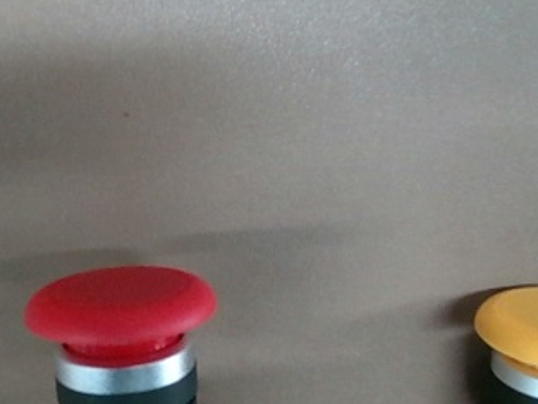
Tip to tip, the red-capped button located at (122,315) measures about 0.036 m.
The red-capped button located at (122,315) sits 0.126 m from the camera.
